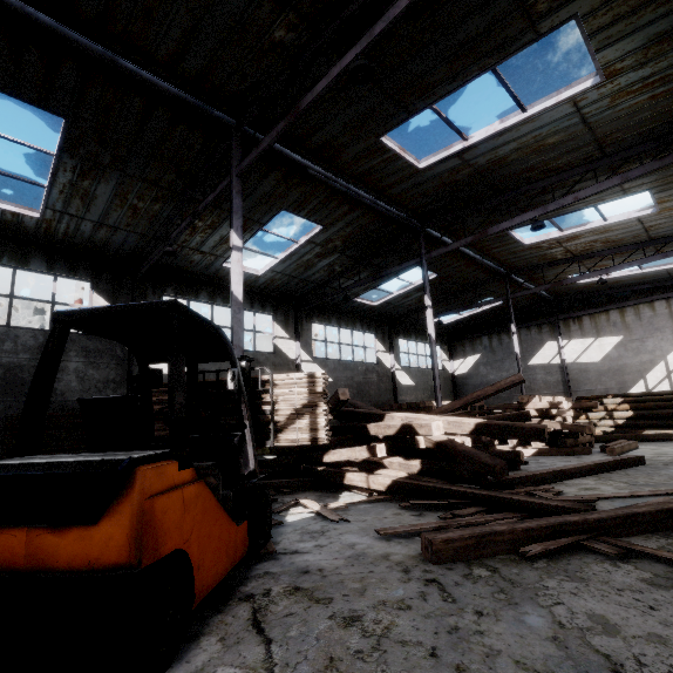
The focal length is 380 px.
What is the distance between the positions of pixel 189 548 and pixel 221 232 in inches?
501

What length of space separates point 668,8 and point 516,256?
39.2 ft

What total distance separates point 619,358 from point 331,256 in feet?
62.1

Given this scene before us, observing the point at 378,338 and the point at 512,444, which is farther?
the point at 378,338

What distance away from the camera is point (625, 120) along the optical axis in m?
9.30

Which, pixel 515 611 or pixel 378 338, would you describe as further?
pixel 378 338

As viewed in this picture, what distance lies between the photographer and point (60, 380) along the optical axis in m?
12.3

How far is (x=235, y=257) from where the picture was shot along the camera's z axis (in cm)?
854

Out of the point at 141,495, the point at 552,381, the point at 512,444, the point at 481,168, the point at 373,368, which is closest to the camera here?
the point at 141,495

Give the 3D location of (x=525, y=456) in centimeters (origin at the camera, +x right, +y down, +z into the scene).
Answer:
(587, 374, 1173)

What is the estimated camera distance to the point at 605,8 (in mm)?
6701

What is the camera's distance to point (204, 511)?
269 centimetres

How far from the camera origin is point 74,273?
1320cm

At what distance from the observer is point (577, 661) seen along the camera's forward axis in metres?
2.08

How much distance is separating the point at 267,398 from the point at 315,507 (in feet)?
6.70

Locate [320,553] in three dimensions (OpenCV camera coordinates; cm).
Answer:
(-17, 233, 394)

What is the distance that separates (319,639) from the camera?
2376mm

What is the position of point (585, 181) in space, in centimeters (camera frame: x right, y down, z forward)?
(760, -474, 1187)

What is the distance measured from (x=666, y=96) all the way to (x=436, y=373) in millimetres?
9013

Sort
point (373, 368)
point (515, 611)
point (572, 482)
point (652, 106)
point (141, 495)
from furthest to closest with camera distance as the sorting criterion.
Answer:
point (373, 368), point (652, 106), point (572, 482), point (515, 611), point (141, 495)

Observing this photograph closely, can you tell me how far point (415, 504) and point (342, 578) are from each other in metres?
2.48

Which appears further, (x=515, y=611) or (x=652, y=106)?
(x=652, y=106)

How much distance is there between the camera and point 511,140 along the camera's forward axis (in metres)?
10.0
